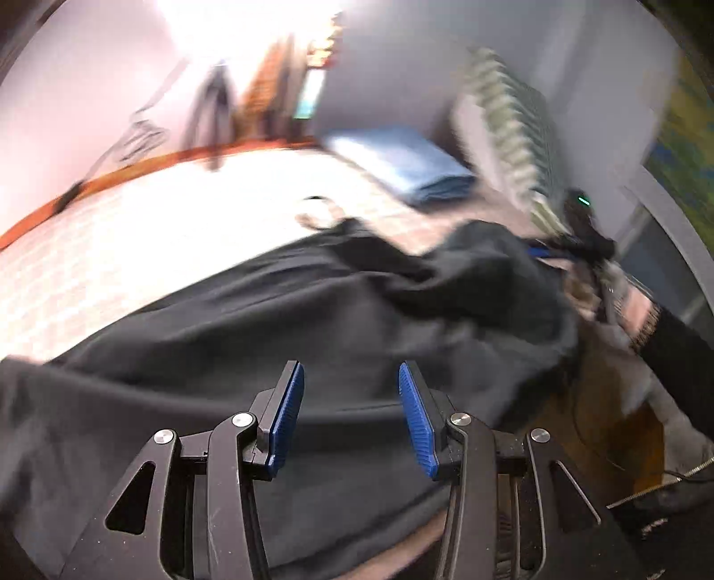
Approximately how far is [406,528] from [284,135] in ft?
1.932

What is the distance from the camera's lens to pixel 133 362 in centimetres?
12.7

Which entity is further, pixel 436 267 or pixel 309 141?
pixel 309 141

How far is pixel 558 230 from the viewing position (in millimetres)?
505

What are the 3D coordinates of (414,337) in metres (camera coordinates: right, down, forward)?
(0.044, 0.028, 0.186)

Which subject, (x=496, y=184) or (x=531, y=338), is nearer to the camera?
(x=531, y=338)

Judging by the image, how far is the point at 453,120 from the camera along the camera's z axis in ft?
1.930

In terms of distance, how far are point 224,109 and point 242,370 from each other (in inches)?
18.77

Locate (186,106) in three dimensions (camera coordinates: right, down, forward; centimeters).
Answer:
(-29.5, -34.2, 33.1)

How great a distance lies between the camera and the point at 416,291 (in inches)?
8.30

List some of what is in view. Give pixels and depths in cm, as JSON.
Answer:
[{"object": "folded blue garment", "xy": [400, 165], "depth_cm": 36.6}, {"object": "striped pillow", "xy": [513, 121], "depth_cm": 48.8}]

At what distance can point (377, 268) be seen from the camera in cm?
22.6

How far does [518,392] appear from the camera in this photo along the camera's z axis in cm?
16.9

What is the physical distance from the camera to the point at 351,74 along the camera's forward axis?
1.536 feet

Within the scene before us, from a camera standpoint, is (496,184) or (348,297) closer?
(348,297)

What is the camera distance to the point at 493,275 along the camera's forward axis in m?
0.224

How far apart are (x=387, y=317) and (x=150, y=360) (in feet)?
0.535

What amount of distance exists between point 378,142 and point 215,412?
0.440 metres
